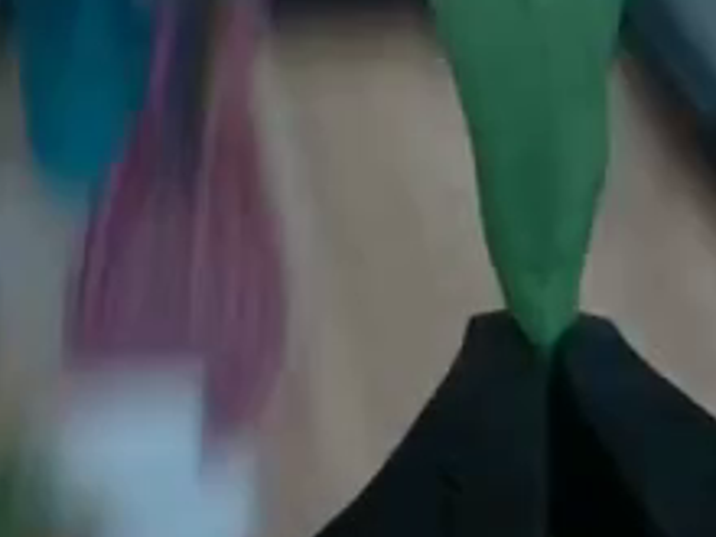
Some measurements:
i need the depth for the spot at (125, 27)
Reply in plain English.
I'd estimate 13.7in.
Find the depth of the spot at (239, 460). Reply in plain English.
12.9in or so.
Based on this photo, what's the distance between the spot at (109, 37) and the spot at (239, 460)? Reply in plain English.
Around 5.6in, point to point.
